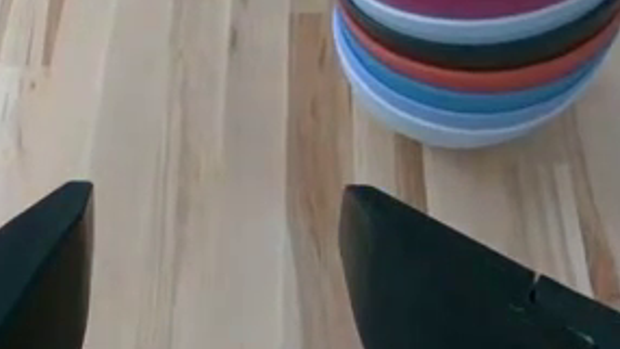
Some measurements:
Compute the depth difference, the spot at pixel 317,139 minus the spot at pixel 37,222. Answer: 40.0 cm.
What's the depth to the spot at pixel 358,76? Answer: 41.1 cm.
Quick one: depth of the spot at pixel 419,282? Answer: 8.7 cm.
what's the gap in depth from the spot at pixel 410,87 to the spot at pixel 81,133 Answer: 10.3 cm.
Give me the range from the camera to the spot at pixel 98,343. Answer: 42.6 cm.
